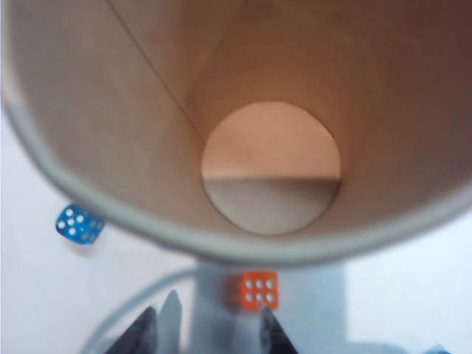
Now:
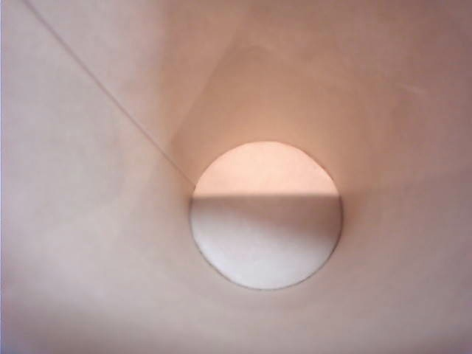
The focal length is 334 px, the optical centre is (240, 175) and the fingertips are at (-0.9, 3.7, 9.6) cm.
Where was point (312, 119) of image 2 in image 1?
[317, 77]
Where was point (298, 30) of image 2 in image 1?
out of view
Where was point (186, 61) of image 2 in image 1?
[205, 15]
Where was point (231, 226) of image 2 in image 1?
[239, 179]
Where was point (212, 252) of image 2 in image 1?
[221, 202]
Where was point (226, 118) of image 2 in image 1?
[237, 75]
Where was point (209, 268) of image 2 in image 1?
[218, 215]
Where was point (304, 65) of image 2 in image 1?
[313, 21]
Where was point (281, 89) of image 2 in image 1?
[290, 47]
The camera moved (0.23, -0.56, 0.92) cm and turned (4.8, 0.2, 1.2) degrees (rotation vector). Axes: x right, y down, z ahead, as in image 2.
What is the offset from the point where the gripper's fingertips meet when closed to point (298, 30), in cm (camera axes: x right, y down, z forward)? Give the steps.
Match in image 1: out of view, so can't triangulate
Estimated depth ≈ 7.6 cm
Right of the camera = (x - centre x) × depth / focal length = (298 - 240) × 7.6 / 334 = 1.3 cm
Down from the camera = (y - centre y) × depth / focal length = (30 - 175) × 7.6 / 334 = -3.3 cm
From the fingertips = (right, down, depth) - fingertips = (1.3, -3.3, 7.6) - (-0.9, 3.7, 9.6) = (2.2, -7.0, -2.0) cm
Between the fingers? no
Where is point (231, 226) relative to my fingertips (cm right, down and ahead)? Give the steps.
Match in image 1: (239, 179)
Lens distortion: small
Corrected for the turn = (239, 179) rotated by (-4.8, -0.2, -1.2) degrees = (238, 207)
Parallax in y = 207 - 226 = -19 px
Pixels from centre = 207 - 175 = 32 px
Depth = (focal length × move down - pixels from centre × move ahead) / parallax = (334 × (-0.56) - 32 × 0.92) / (-19) = (-187.04 - 29.44) / (-19) = -216.48 / (-19) = 11.4 cm
Right of the camera = (x - centre x) × depth / focal length = (231 - 240) × 11.4 / 334 = -0.3 cm
Down from the camera = (y - centre y) × depth / focal length = (226 - 175) × 11.4 / 334 = 1.7 cm
From the fingertips = (right, down, depth) - fingertips = (-0.3, 1.7, 11.4) - (-0.9, 3.7, 9.6) = (0.6, -2.0, 1.8) cm
Between the fingers? no
